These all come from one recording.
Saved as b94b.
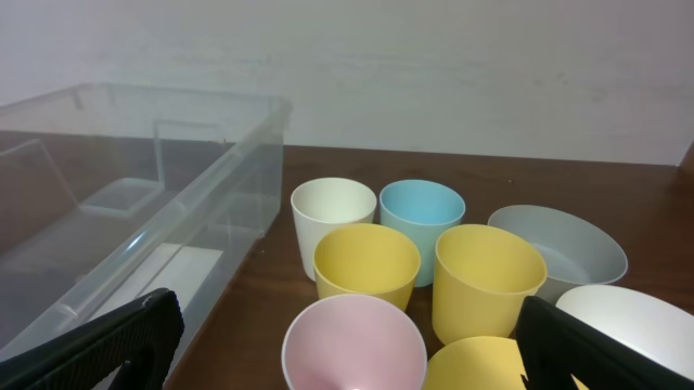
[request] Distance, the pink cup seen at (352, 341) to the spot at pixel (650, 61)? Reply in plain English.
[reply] A straight line from the pink cup seen at (352, 341) to the spot at pixel (650, 61) would be 597 millimeters long.
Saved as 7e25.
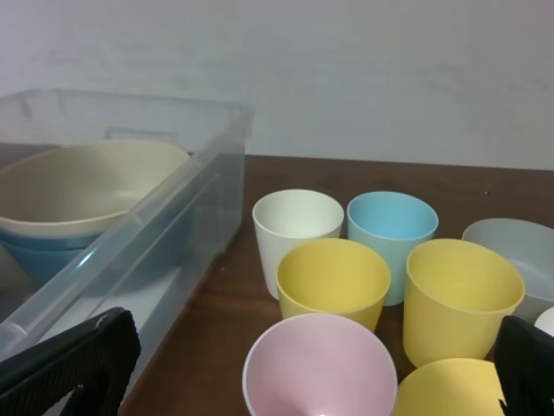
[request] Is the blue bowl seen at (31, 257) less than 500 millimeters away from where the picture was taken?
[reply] yep
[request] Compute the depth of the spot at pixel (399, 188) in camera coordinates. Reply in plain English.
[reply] The camera is separated from the spot at pixel (399, 188) by 520 millimeters.
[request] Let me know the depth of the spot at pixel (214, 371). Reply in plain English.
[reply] Measured from the camera, the spot at pixel (214, 371) is 282 millimeters away.
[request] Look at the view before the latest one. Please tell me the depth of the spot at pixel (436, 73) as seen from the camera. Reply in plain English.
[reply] The camera sees the spot at pixel (436, 73) at a depth of 539 millimeters.
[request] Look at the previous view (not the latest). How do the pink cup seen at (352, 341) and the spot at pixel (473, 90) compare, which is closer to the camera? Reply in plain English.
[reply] Depth-wise, of the pink cup seen at (352, 341) and the spot at pixel (473, 90), the nearer is the pink cup seen at (352, 341).
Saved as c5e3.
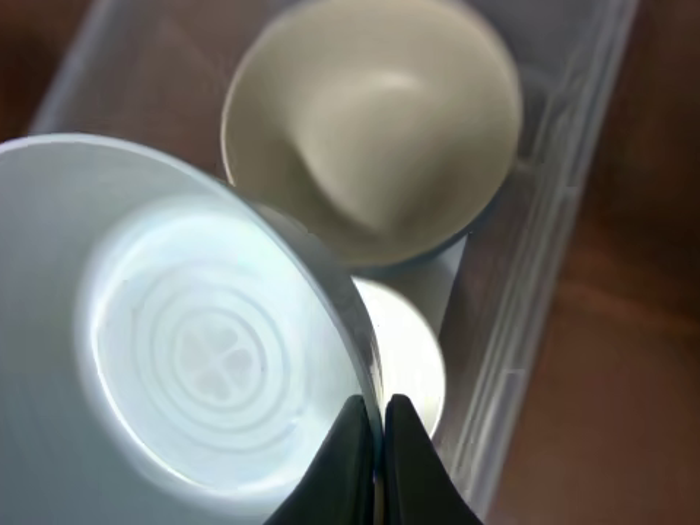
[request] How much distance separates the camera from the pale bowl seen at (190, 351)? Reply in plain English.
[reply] In this image, the depth of the pale bowl seen at (190, 351) is roughly 142 millimeters.
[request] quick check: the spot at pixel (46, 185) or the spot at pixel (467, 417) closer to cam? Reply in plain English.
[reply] From the camera's viewpoint, the closer of the spot at pixel (46, 185) and the spot at pixel (467, 417) is the spot at pixel (46, 185).
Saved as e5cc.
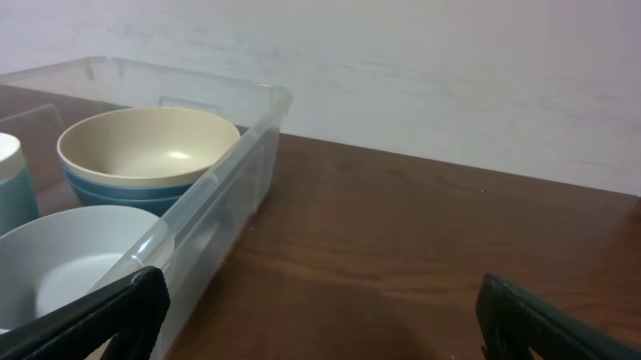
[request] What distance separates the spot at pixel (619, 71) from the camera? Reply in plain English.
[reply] The distance between the lens and the spot at pixel (619, 71) is 508 millimeters.
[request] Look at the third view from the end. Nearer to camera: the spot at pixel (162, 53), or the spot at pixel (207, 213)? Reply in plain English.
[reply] Between the spot at pixel (162, 53) and the spot at pixel (207, 213), the one more in the foreground is the spot at pixel (207, 213).
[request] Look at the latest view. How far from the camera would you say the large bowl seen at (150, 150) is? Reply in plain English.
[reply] The photo places the large bowl seen at (150, 150) at a depth of 394 millimeters.
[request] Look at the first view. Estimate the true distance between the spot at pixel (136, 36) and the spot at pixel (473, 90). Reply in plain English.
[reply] Measured in 3D, the distance from the spot at pixel (136, 36) to the spot at pixel (473, 90) is 531 millimeters.
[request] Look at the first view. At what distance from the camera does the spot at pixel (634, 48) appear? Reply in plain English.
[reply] The spot at pixel (634, 48) lies at roughly 501 millimeters from the camera.
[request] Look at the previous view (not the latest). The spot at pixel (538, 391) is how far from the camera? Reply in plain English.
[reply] The depth of the spot at pixel (538, 391) is 305 millimeters.
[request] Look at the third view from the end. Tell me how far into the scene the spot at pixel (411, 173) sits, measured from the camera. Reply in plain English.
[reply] In camera coordinates, the spot at pixel (411, 173) has a depth of 559 millimeters.
